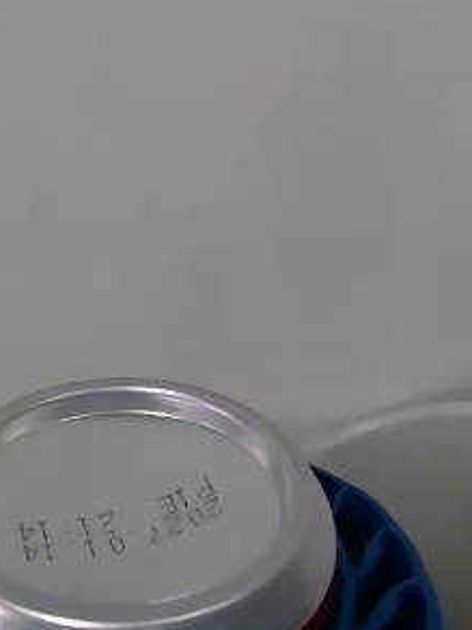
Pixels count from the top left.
distance from camera to the surface at (367, 130)? Tell me briefly. -> The depth is 11.3 in.
distance from camera to the surface at (214, 91)? Tell me briefly. -> The depth is 11.0 in.
distance from camera to the surface at (397, 480)? Tell me briefly. -> The depth is 12.8 in.
distance from camera to the surface at (399, 357)? Tell me briefly. -> The depth is 12.5 in.
distance from camera to the surface at (337, 320)? Tell me briefly. -> The depth is 12.2 in.
distance from camera to the surface at (350, 417)? Tell me briefly. -> The depth is 13.0 in.
Need depth of the surface at (399, 406) from the camera. Tell me briefly. -> About 12.9 in.
